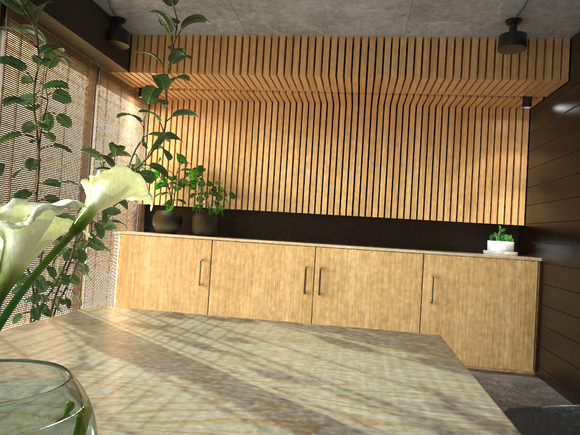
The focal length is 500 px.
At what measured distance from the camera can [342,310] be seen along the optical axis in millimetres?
5746

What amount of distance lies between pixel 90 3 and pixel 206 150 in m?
2.34

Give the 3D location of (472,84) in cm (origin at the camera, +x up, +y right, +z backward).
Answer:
(141, 193, -531)

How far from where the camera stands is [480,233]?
635cm

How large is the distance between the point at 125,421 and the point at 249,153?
18.3 feet

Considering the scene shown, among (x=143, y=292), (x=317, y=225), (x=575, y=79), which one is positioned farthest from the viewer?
(x=317, y=225)

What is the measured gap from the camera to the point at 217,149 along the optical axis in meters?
6.64

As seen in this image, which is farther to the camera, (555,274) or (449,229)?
(449,229)

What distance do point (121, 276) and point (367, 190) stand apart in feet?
10.7

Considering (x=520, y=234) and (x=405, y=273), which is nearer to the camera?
(x=405, y=273)

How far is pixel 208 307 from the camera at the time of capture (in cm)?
599

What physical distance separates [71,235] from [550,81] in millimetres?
5468

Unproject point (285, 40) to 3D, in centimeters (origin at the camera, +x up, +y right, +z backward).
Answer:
(192, -5, -544)

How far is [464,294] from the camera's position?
220 inches

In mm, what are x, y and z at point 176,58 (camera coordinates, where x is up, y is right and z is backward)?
(1247, -888, -3927)

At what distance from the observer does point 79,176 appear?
17.1 feet

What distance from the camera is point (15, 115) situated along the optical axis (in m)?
4.19

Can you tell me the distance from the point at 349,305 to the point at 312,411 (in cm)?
450

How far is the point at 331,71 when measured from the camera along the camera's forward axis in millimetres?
5329

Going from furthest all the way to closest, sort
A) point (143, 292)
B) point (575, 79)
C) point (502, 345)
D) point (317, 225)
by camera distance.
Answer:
1. point (317, 225)
2. point (143, 292)
3. point (502, 345)
4. point (575, 79)

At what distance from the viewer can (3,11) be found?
159 inches

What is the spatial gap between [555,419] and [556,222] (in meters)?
3.96

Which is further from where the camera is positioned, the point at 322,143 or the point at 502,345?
the point at 322,143
